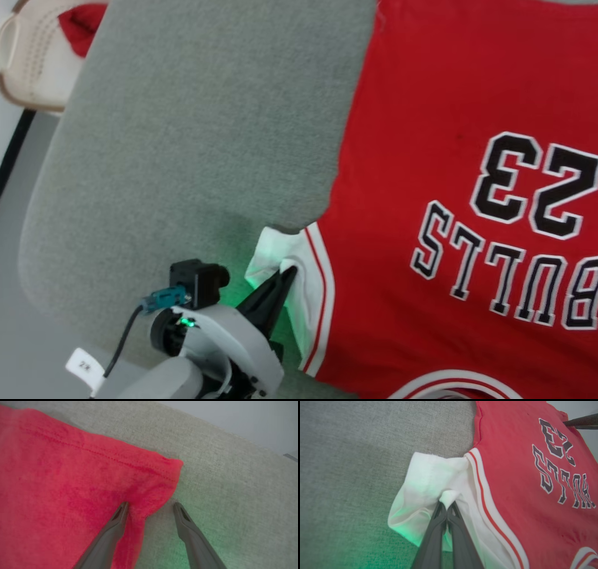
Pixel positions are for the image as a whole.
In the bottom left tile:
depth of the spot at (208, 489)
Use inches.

about 4.7 in

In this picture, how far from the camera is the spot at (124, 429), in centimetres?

about 12.6 cm

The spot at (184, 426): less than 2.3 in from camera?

no

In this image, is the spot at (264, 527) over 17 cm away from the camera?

no

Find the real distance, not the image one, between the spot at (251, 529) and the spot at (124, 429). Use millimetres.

about 166 mm

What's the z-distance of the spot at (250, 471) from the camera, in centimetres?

about 12.5 cm

